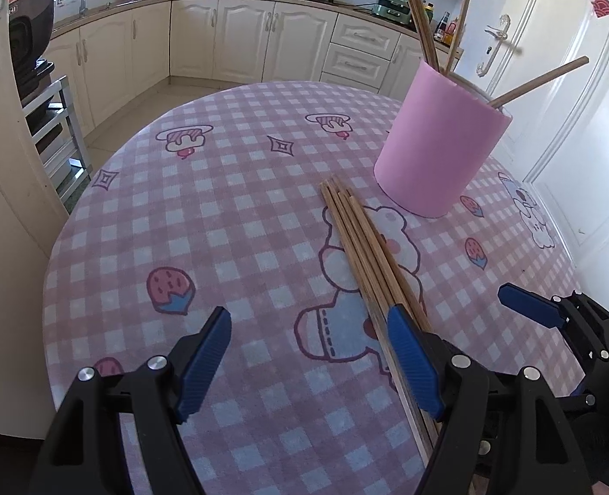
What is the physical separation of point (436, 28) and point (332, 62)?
79.0 cm

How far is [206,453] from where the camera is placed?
0.290 ft

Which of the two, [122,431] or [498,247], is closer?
[122,431]

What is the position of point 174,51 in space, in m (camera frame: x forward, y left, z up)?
(1.438, 0.997, 1.467)

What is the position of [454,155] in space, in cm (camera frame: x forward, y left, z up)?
(15.6, -10.3, 6.3)

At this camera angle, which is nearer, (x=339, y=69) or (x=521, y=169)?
(x=521, y=169)

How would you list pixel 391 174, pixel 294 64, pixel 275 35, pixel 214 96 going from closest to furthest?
pixel 391 174 → pixel 214 96 → pixel 275 35 → pixel 294 64

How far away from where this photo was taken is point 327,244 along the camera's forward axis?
170mm

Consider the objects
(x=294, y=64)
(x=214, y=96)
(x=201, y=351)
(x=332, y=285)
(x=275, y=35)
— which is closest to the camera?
(x=201, y=351)

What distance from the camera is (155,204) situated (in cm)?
16.0

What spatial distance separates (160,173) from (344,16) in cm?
168.1

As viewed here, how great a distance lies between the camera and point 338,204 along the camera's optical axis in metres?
0.190

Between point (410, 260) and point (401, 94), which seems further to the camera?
point (401, 94)

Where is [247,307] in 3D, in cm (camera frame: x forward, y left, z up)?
(13.6, 3.0, -3.1)

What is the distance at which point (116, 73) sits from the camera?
1048mm

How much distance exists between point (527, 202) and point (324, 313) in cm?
35.4

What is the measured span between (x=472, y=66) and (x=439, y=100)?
1554mm

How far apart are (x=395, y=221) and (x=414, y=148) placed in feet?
0.187

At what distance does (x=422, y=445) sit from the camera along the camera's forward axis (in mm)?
103

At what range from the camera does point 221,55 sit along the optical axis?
1.470 meters

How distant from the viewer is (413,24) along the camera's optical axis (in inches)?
47.20

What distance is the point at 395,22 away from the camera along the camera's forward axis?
3.910ft

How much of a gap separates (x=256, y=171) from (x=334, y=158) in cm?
7.2
